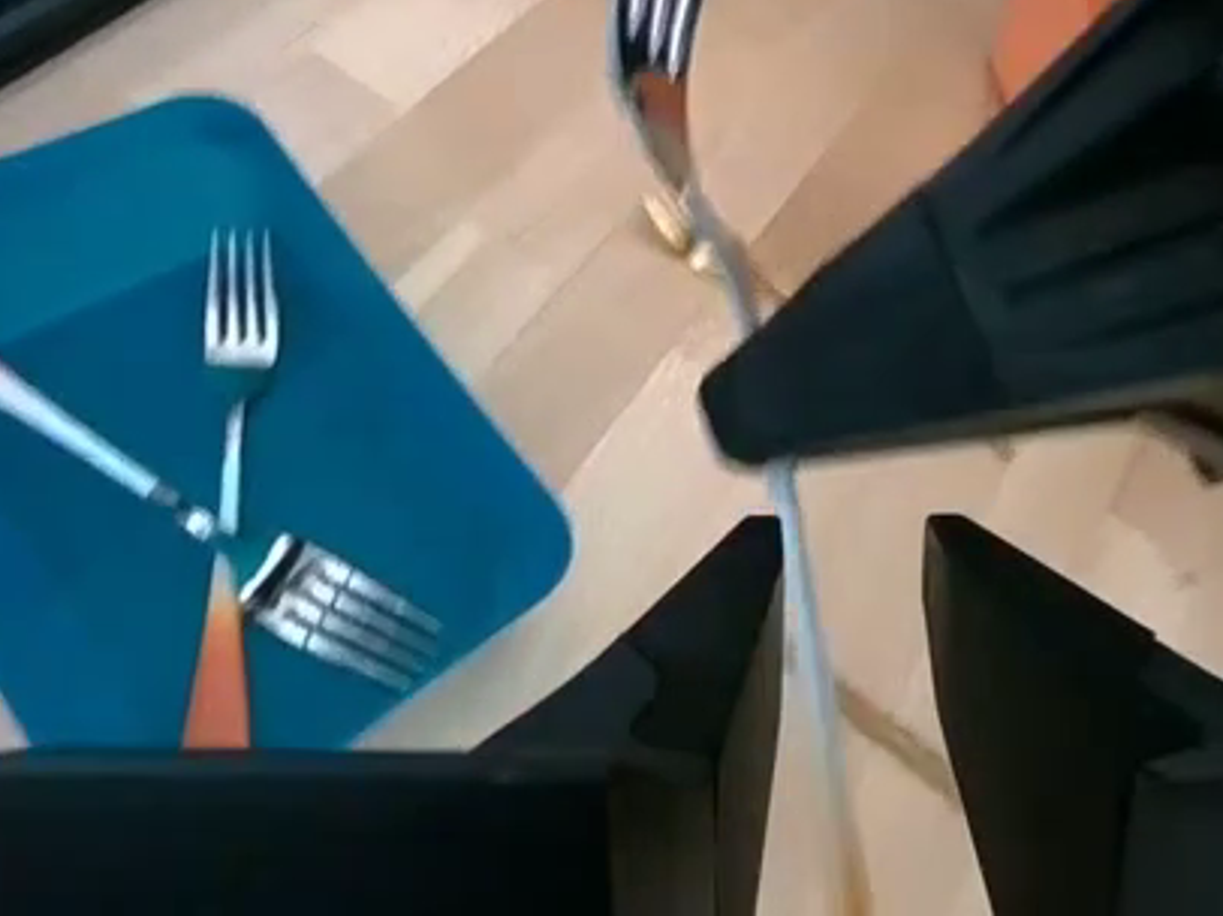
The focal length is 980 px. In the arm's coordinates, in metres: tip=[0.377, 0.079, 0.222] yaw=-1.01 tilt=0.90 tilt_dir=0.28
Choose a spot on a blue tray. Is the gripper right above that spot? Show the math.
Blue tray: at (49, 242)
Where the gripper would land: (552, 788)
Error right in the picture ≈ -0.170 m
Error up in the picture ≈ 0.141 m
Picture right, in the arm's axes = (cos(yaw), sin(yaw)) = (cos(-1.01), sin(-1.01)) = (0.532, -0.847)
Picture up, in the arm's axes = (-sin(yaw), cos(yaw)) = (0.847, 0.532)
Move = error right × picture right + error up × picture up = -0.170 × (0.532, -0.847) + 0.141 × (0.847, 0.532) = (0.029, 0.219) m
Goal = tip + move = (0.377, 0.079) + (0.029, 0.219) = (0.406, 0.298) m
Length of the move = √(0.029² + 0.219²) = 0.221 m
Lined up (within 0.02 m)? 0.221 ≥ 0.02, so no
